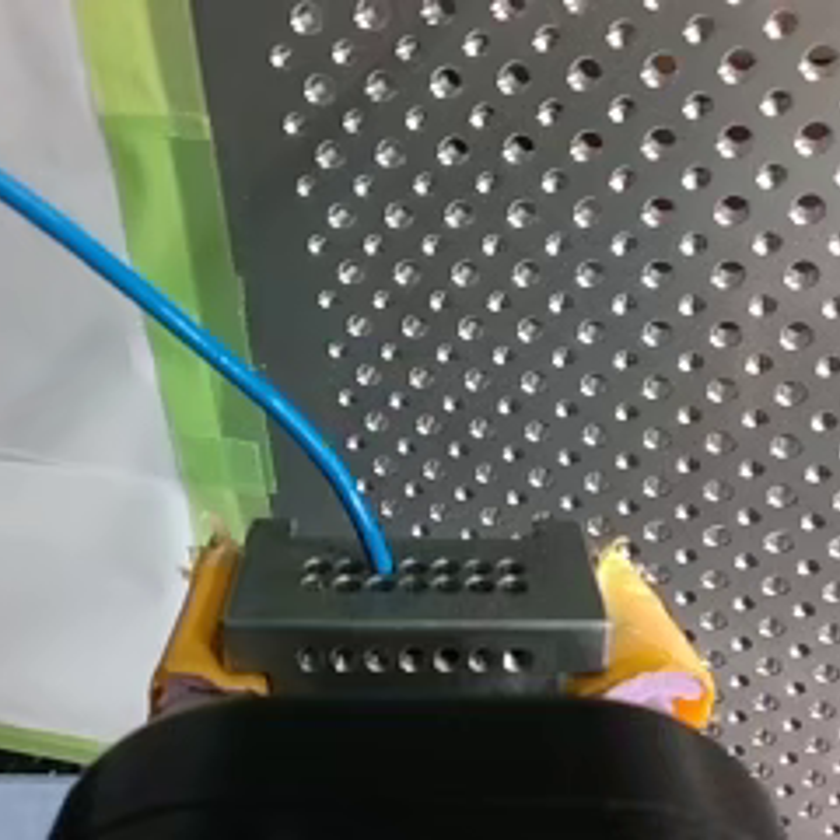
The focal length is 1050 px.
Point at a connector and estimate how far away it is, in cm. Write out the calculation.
Position in the image: (414, 607)
Opposite edges: (225, 607), (603, 607)
Size in the image = 603 - 225 = 378 px
Real size: about 4.1 cm
Distance from the camera = focal length * real size / size in the image = 1050 * 4.1 / 378 = 11.4 cm
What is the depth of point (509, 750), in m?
0.080
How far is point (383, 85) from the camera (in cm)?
31.4
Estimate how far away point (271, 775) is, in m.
0.077
